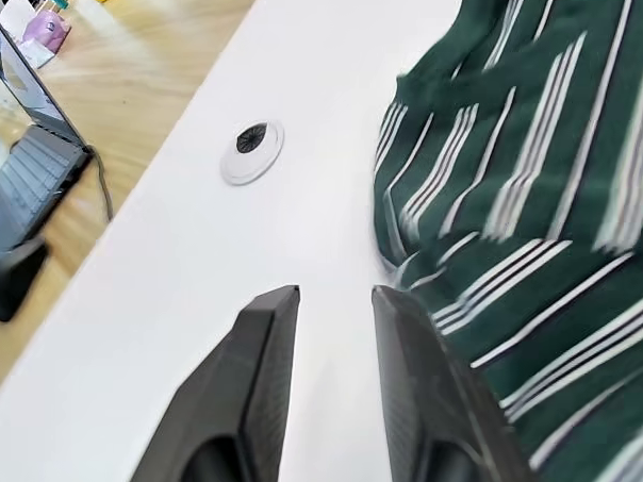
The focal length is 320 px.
the point at (404, 78) camera range:
192 millimeters
the point at (482, 275) depth value:
123 millimeters
measured depth of the point at (382, 171):
176 millimeters
camera depth of the point at (642, 183):
111 millimeters
range to the point at (490, 75):
163 millimeters
